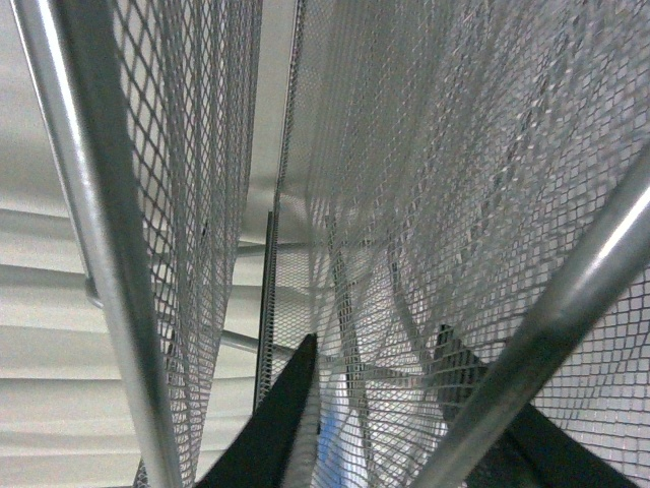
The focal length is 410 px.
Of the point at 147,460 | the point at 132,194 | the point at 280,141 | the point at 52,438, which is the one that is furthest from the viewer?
the point at 52,438

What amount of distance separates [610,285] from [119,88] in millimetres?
64

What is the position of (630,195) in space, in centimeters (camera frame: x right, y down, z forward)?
(3.5, -0.6, 4.5)

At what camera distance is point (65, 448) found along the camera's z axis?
0.637 meters

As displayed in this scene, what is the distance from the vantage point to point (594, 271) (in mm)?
49

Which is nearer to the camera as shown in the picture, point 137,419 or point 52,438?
point 137,419

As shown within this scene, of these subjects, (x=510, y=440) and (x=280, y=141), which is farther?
(x=280, y=141)

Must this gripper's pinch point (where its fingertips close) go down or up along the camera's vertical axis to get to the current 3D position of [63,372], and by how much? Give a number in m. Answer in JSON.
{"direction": "down", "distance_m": 0.139}

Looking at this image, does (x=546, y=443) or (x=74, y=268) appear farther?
(x=74, y=268)

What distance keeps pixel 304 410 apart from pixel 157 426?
0.028 m

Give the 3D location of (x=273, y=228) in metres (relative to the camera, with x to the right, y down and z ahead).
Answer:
(-0.049, -0.020, 0.386)

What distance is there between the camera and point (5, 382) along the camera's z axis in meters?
0.527

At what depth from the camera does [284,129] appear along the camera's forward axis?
396mm

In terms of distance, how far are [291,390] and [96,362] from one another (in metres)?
0.549

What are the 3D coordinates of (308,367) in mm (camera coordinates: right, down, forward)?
(-4, 24, 83)

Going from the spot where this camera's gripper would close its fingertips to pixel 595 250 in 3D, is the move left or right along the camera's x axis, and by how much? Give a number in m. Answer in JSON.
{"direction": "right", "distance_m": 0.025}

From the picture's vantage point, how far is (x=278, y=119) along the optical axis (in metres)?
0.398

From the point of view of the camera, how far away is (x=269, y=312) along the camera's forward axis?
0.966 ft

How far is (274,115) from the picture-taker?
0.395m

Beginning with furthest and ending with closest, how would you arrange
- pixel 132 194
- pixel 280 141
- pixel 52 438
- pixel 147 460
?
pixel 52 438 → pixel 280 141 → pixel 147 460 → pixel 132 194

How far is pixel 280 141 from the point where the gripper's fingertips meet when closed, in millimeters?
342

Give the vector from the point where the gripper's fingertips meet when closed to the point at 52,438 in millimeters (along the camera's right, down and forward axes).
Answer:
(-429, 270, 518)

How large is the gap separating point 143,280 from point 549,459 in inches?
2.67

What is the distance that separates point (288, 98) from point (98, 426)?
0.570 meters

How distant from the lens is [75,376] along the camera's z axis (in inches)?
20.94

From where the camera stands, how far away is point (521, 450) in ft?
0.209

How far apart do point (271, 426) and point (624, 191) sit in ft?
0.199
